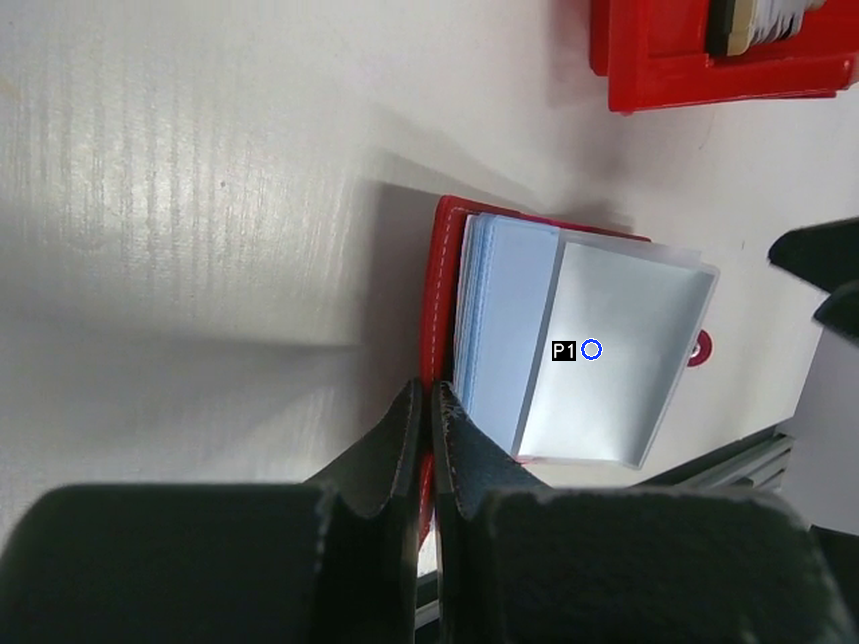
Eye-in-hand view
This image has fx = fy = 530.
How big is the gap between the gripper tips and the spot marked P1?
0.072 m.
